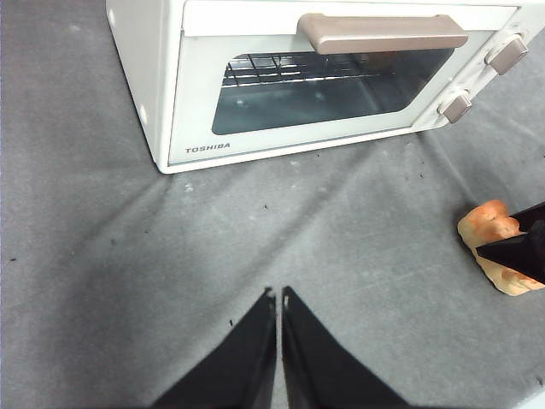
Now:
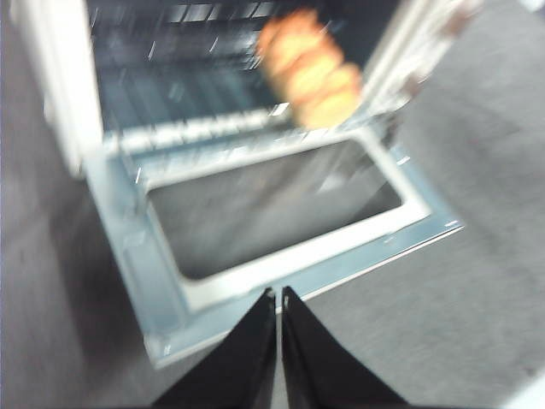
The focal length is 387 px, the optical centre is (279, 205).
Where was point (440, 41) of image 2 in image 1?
[488, 71]
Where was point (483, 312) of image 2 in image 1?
[503, 324]
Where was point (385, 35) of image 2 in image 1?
[440, 65]
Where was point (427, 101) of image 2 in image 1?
[466, 120]
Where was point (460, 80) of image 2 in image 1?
[499, 102]
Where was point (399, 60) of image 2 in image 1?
[448, 86]
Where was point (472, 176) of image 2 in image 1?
[503, 196]
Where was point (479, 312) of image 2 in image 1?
[499, 323]
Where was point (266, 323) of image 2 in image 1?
on the gripper
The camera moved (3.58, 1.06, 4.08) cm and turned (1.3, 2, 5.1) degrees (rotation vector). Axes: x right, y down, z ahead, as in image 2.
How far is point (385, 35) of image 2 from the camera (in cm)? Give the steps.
Match in image 1: (440, 65)
Lens distortion: small
With the camera's turn undone = (440, 65) rotated by (-1.3, -2, -5.1) degrees = (411, 64)
Shift in y = 64 - 35 = 29 px
Pixels from centre = 64 - 205 = -141 px
Depth = (focal length * move down - pixels from centre * move ahead) / shift = (387 * 1.06 - (-141) * 4.08) / 29 = (410.22 - (-575.28)) / 29 = 985.5 / 29 = 34.0 cm
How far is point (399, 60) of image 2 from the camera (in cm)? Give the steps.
Match in image 1: (448, 86)
Lens distortion: small
With the camera's turn undone = (448, 86) rotated by (-1.3, -2, -5.1) degrees = (420, 84)
Shift in y = 84 - 60 = 24 px
Pixels from centre = 84 - 205 = -121 px
Depth = (focal length * move down - pixels from centre * move ahead) / shift = (387 * 1.06 - (-121) * 4.08) / 24 = (410.22 - (-493.68)) / 24 = 903.9 / 24 = 37.7 cm
